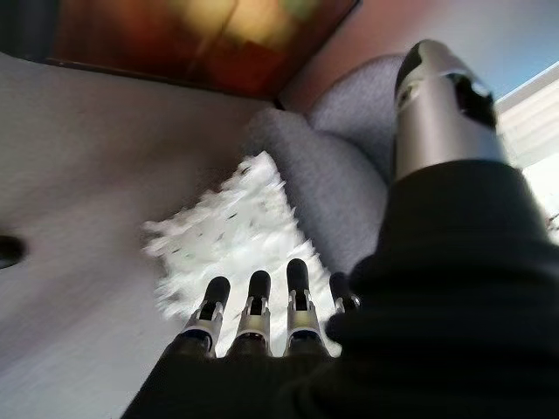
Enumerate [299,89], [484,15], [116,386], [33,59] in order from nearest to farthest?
1. [116,386]
2. [33,59]
3. [484,15]
4. [299,89]

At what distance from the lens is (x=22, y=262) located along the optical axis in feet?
1.82

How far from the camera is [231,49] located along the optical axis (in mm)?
1161

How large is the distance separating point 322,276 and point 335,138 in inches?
20.89

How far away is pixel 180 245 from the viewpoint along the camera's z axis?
0.67 m

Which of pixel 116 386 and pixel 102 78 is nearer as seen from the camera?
pixel 116 386

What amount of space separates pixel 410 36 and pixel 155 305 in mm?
1503

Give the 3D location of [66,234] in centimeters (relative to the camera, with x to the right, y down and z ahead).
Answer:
(-49.6, 5.1, 62.9)

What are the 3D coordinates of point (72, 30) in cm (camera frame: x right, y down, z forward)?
(-60.5, -53.3, 77.9)

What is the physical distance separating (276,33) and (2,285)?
51.11 inches

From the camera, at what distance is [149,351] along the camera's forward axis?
24.79 inches

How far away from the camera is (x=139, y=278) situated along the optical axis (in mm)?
686

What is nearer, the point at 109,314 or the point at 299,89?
the point at 109,314

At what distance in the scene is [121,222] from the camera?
28.43 inches

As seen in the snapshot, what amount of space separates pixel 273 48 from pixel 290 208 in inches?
39.45

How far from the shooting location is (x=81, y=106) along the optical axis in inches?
31.65

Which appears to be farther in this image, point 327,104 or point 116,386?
point 327,104

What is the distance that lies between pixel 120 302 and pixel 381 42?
4.973 feet

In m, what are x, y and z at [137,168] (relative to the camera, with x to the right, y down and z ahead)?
(-0.434, -0.136, 0.827)

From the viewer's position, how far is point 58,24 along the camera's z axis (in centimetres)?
74.4

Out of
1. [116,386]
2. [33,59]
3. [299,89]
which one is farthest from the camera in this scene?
[299,89]

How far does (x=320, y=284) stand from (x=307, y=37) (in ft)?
4.21

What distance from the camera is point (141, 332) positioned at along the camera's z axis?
0.64 meters
